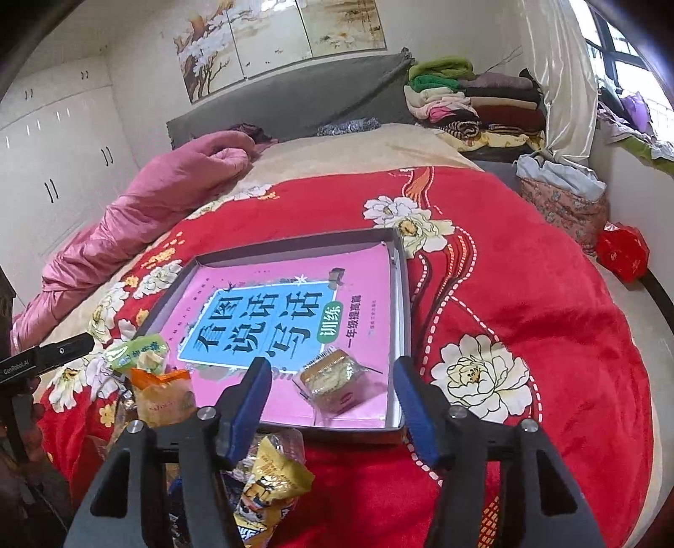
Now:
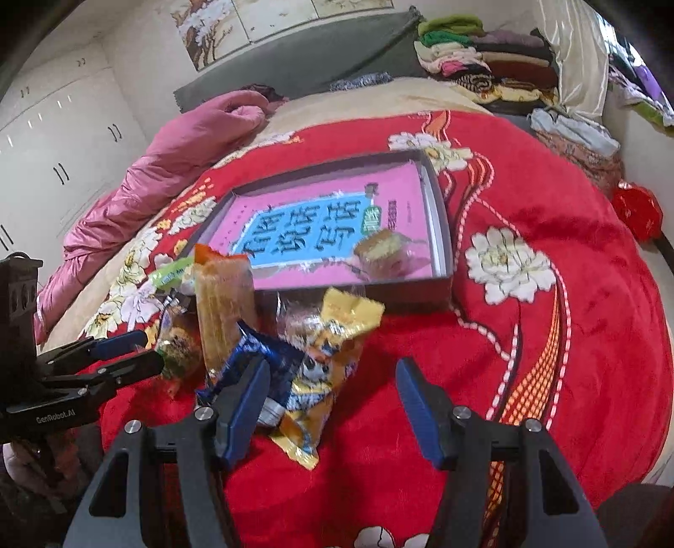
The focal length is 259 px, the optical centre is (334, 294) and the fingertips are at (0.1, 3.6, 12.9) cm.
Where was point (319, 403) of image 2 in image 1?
[257, 536]
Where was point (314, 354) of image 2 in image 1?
[247, 502]
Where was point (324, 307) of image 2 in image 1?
[258, 457]
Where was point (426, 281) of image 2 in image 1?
[375, 432]
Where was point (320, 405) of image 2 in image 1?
[259, 537]
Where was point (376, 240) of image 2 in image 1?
[326, 366]
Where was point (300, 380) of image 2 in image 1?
[238, 515]
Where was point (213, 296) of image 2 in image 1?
[153, 421]
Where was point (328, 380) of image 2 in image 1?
[263, 523]
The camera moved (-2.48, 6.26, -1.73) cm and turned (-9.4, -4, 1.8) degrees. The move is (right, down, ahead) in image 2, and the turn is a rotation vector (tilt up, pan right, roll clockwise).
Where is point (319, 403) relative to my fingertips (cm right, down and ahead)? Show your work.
In image 1: (257, 536)
Lens distortion: too large to triangulate
Depth by eye ≈ 13.8 cm
Right of the camera ≈ -0.8 cm
Down from the camera ≈ 6.2 cm
Offset = (right, down, depth) - fingertips = (-0.8, 6.2, 13.8) - (0.1, 3.6, 12.9) = (-0.9, 2.6, 0.9) cm
Between the fingers? no
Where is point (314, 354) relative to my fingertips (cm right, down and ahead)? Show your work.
In image 1: (247, 502)
Lens distortion: too large to triangulate
Depth by eye ≈ 13.7 cm
Right of the camera = (x - centre x) × depth / focal length = (314 - 334) × 13.7 / 259 = -1.1 cm
Down from the camera = (y - centre y) × depth / focal length = (354 - 294) × 13.7 / 259 = 3.2 cm
Offset = (right, down, depth) - fingertips = (-1.1, 3.2, 13.7) - (0.1, 3.6, 12.9) = (-1.2, -0.4, 0.8) cm
Between the fingers? maybe
